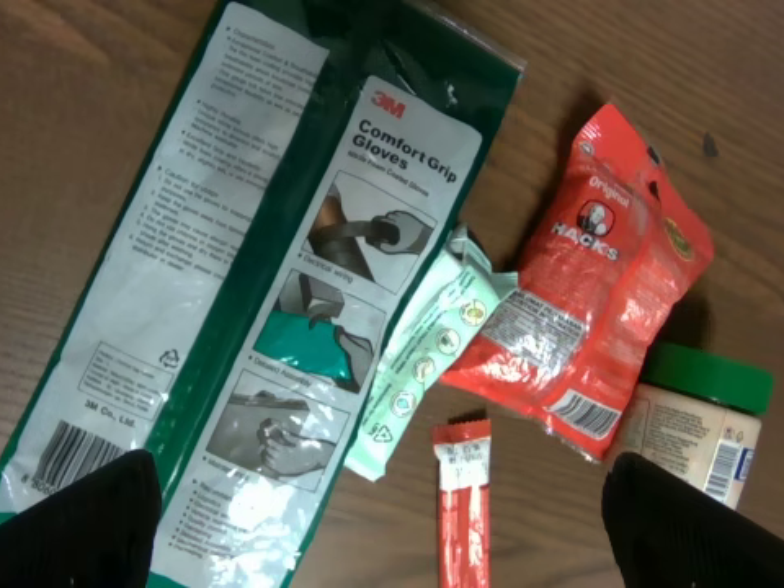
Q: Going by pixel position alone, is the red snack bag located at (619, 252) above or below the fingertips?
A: above
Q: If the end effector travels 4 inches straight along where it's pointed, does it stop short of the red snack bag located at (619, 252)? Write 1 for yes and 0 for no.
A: 1
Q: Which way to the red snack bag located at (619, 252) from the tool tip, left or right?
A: right
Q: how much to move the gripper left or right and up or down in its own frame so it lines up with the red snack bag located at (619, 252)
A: 4.7 inches right, 1.0 inches down
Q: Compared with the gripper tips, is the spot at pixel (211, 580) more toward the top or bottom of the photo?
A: bottom
